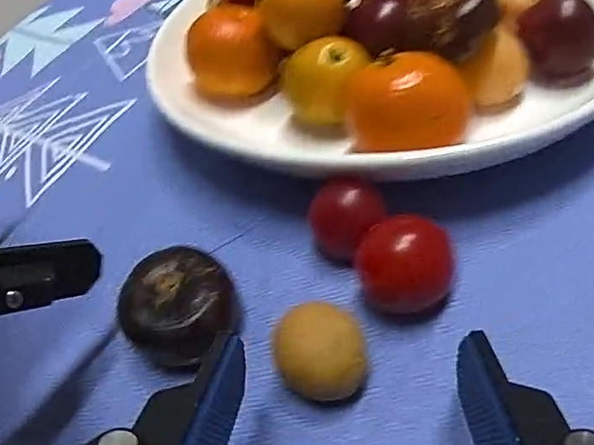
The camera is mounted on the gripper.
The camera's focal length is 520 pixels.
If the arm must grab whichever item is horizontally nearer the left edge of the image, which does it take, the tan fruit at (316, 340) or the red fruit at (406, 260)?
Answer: the tan fruit
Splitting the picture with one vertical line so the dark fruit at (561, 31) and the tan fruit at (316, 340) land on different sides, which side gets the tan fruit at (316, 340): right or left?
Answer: left
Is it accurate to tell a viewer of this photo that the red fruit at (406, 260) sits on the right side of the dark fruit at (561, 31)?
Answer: no
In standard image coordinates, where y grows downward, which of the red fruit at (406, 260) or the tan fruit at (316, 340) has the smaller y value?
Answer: the red fruit
